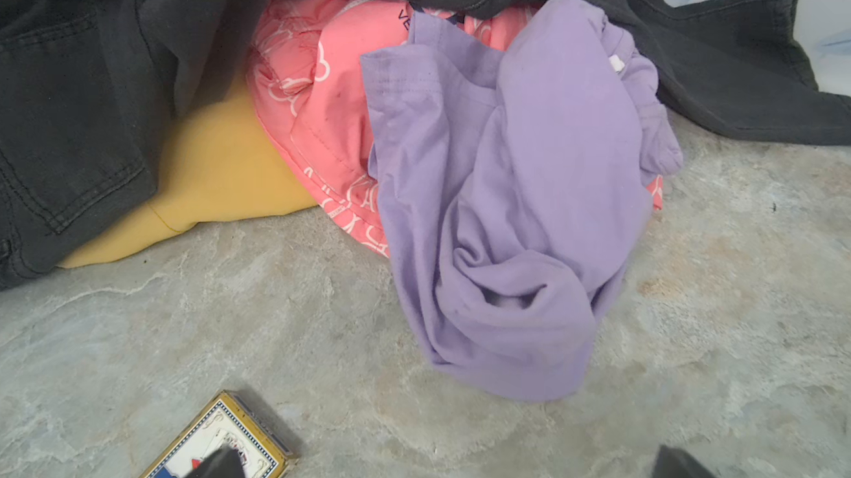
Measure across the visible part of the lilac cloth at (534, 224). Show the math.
Real size ~ 21.5 cm
Opposite edges: (508, 51), (560, 397)
Size in pixels = sqrt((560 - 508)**2 + (397 - 51)**2) = 350 px
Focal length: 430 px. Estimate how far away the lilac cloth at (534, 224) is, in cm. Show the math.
Depth = focal length * real size / size in pixels = 430 * 21.5 / 350 = 26.4 cm
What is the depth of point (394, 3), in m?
0.283
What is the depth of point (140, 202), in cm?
28.5
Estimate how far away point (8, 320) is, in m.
0.294
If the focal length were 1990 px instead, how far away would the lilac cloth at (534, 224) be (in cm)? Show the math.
Depth = focal length * real size / size in pixels = 1990 * 21.5 / 350 = 122.2 cm
